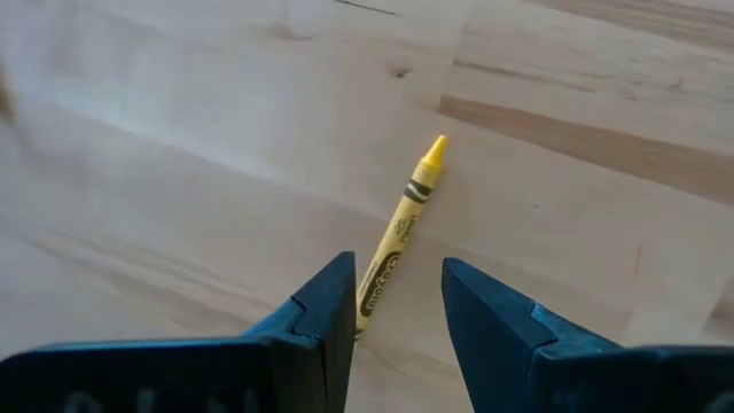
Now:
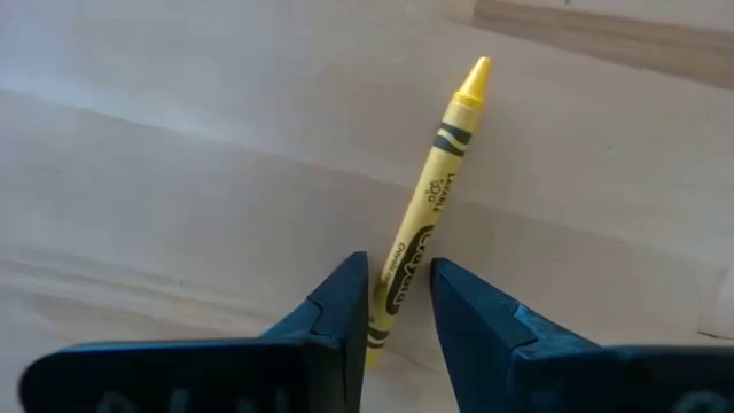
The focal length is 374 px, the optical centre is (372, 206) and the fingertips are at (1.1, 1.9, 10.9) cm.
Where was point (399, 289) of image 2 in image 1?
[371, 297]
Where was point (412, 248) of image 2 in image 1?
[382, 267]
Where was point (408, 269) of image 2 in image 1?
[379, 282]
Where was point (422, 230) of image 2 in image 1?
[390, 254]
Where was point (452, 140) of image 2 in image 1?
[416, 192]
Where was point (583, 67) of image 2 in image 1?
[515, 147]
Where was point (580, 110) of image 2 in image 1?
[514, 178]
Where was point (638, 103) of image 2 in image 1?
[557, 177]
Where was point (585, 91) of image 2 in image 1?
[517, 165]
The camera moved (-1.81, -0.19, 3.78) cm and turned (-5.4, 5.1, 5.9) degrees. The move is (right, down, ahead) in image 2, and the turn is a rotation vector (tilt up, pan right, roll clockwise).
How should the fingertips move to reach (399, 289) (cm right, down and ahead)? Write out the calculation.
In image 1: (371, 297)
Lens distortion: small
With the camera's turn undone = (371, 297) rotated by (5.4, -5.1, -5.9) degrees = (345, 262)
Shift in x = 345 - 399 = -54 px
Pixels from centre = 345 - 372 = -27 px
Depth = (focal length × move right - pixels from centre × move ahead) / shift = (374 × (-1.81) - (-27) × 3.78) / (-54) = (-676.94 - (-102.06)) / (-54) = -574.88 / (-54) = 10.6 cm
Right of the camera = (x - centre x) × depth / focal length = (399 - 372) × 10.6 / 374 = 0.8 cm
Down from the camera = (y - centre y) × depth / focal length = (289 - 206) × 10.6 / 374 = 2.4 cm
Offset = (right, down, depth) - fingertips = (0.8, 2.4, 10.6) - (1.1, 1.9, 10.9) = (-0.3, 0.5, -0.3) cm
Is that point where the fingertips would close? yes
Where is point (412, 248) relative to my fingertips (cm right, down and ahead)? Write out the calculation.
In image 1: (382, 267)
Lens distortion: small
With the camera's turn undone = (382, 267) rotated by (5.4, -5.1, -5.9) degrees = (353, 232)
Shift in x = 353 - 412 = -59 px
Pixels from centre = 353 - 372 = -19 px
Depth = (focal length × move right - pixels from centre × move ahead) / shift = (374 × (-1.81) - (-19) × 3.78) / (-59) = (-676.94 - (-71.82)) / (-59) = -605.12 / (-59) = 10.3 cm
Right of the camera = (x - centre x) × depth / focal length = (412 - 372) × 10.3 / 374 = 1.1 cm
Down from the camera = (y - centre y) × depth / focal length = (248 - 206) × 10.3 / 374 = 1.2 cm
Offset = (right, down, depth) - fingertips = (1.1, 1.2, 10.3) - (1.1, 1.9, 10.9) = (0.0, -0.7, -0.6) cm
Is that point where the fingertips would close? yes
